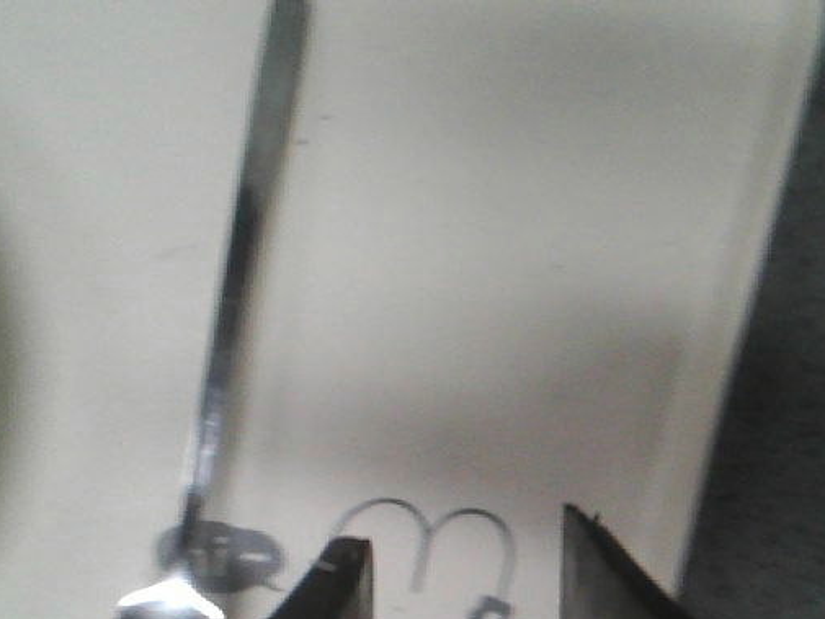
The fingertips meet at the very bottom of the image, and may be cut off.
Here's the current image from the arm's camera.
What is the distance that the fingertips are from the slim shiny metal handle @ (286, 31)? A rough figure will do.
Around 0.14m.
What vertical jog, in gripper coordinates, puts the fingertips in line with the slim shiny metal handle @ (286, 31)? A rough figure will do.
Up by 0.08m.
